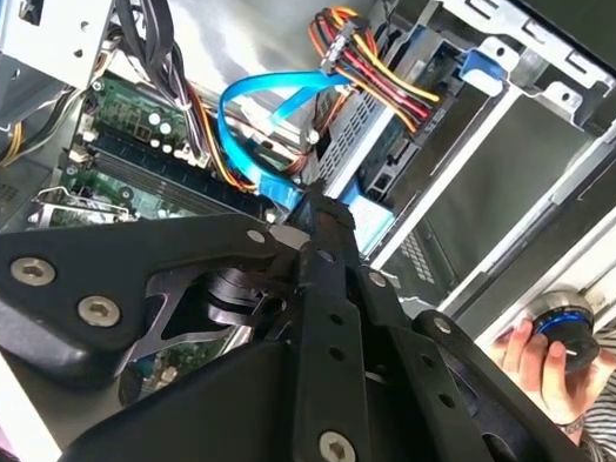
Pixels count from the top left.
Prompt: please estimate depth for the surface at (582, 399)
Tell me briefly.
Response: In camera coordinates, the surface at (582, 399) has a depth of 18.4in.

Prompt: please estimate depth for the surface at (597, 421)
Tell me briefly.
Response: In camera coordinates, the surface at (597, 421) has a depth of 30.8in.

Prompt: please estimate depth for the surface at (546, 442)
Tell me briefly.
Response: In camera coordinates, the surface at (546, 442) has a depth of 3.6in.

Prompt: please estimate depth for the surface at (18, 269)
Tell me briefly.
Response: In camera coordinates, the surface at (18, 269) has a depth of 2.7in.

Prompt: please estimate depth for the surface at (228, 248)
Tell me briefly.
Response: In camera coordinates, the surface at (228, 248) has a depth of 4.0in.

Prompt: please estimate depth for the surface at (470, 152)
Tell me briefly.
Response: In camera coordinates, the surface at (470, 152) has a depth of 8.3in.

